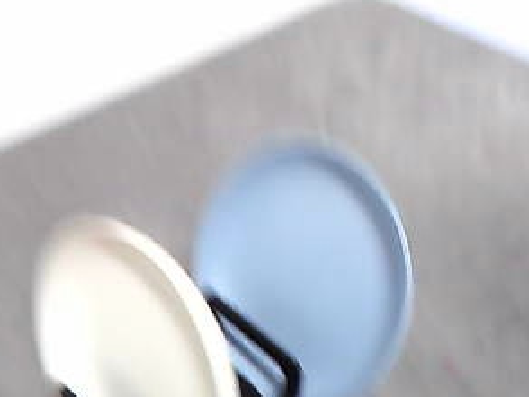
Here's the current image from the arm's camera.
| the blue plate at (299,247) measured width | 8in |
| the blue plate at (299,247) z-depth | 24in |
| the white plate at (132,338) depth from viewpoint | 22in |
